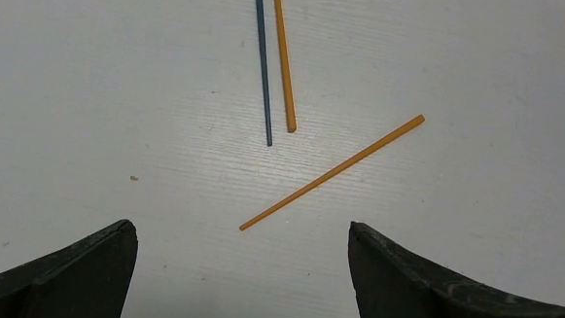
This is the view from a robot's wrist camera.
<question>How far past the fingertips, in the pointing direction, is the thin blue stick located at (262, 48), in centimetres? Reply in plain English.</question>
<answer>In the gripper's forward direction, the gap from the tips to the thin blue stick located at (262, 48) measures 22.9 centimetres.</answer>
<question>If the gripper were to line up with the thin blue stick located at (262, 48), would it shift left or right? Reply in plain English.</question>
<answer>The side of the gripper that the thin blue stick located at (262, 48) is on is the right.</answer>
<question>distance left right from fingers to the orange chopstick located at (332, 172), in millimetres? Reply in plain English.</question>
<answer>With respect to the gripper tips, the lateral displacement of the orange chopstick located at (332, 172) is 71 millimetres right.</answer>
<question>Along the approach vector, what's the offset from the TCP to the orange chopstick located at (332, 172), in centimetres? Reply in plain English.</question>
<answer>In the pointing direction, the distance still to close between the jaws and the orange chopstick located at (332, 172) is 13.8 centimetres.</answer>
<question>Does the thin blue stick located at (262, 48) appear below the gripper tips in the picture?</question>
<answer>No.</answer>
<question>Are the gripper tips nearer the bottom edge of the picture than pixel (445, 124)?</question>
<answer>Yes.</answer>
